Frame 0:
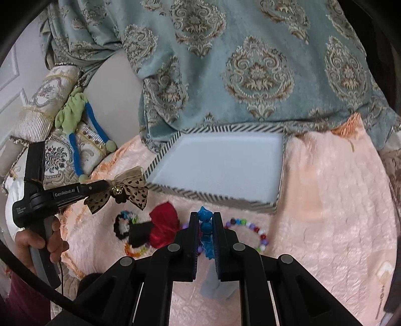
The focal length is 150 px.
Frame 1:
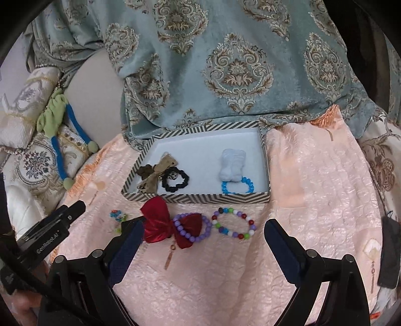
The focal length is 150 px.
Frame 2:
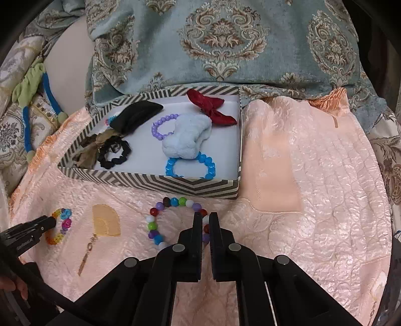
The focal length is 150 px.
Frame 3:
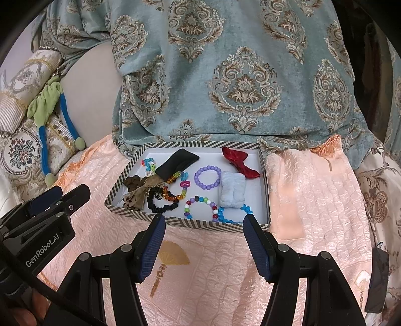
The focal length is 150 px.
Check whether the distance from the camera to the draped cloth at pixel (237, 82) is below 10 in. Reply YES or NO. NO
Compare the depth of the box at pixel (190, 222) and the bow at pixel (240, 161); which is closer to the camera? box
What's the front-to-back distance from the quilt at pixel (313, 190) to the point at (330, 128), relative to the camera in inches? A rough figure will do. 3
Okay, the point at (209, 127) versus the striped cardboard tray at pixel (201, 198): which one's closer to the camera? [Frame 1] striped cardboard tray at pixel (201, 198)
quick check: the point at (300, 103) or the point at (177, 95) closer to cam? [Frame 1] point at (300, 103)
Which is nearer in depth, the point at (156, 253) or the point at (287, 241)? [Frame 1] point at (287, 241)
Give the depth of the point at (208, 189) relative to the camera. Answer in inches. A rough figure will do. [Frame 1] 13
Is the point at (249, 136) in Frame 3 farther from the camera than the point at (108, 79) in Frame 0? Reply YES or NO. NO
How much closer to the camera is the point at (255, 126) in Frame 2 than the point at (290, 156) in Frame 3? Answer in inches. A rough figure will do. 6
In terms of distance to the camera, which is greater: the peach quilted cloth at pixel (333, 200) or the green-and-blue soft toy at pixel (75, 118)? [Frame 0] green-and-blue soft toy
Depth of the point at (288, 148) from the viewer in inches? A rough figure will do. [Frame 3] 14
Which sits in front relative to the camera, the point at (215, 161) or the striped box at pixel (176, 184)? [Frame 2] striped box at pixel (176, 184)
